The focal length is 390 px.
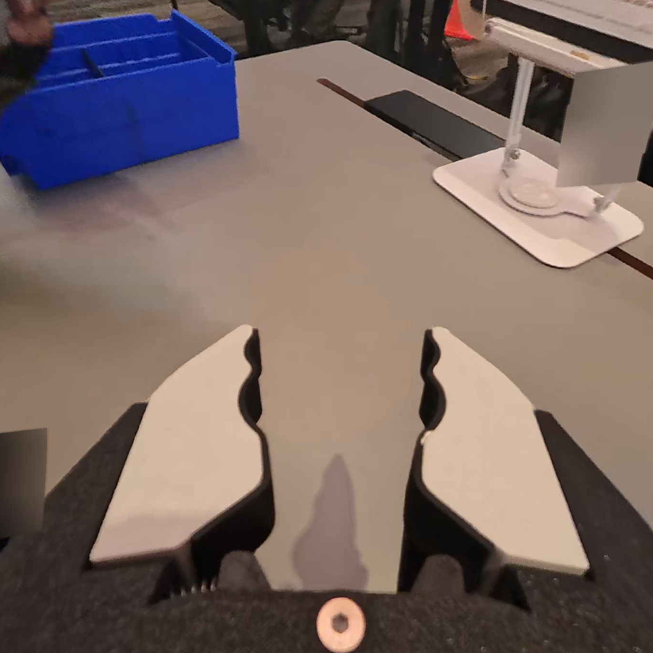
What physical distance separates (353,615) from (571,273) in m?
0.451

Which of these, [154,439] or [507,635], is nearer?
[507,635]

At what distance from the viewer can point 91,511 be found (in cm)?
6.6

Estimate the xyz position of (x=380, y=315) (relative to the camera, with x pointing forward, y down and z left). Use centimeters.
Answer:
(36.9, -0.8, -5.4)

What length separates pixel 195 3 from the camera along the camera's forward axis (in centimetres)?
385.3

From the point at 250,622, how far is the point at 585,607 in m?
0.047

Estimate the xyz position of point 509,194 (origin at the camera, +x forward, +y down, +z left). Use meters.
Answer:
(0.487, -0.160, -0.231)

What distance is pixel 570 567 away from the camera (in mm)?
55

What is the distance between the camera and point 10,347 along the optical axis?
34.6 cm

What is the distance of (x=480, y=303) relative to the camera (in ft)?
1.240

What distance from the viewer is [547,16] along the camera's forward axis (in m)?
0.376

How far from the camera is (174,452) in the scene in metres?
0.077

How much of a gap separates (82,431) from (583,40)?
0.534m

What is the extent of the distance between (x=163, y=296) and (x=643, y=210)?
57.4cm

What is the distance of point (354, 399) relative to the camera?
30.8 cm

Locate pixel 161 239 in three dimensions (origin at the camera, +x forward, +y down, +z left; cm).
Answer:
(44.1, -9.1, 17.7)

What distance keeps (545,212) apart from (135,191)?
0.498m

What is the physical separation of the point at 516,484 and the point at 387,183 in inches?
19.67

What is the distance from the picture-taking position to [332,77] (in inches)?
29.36
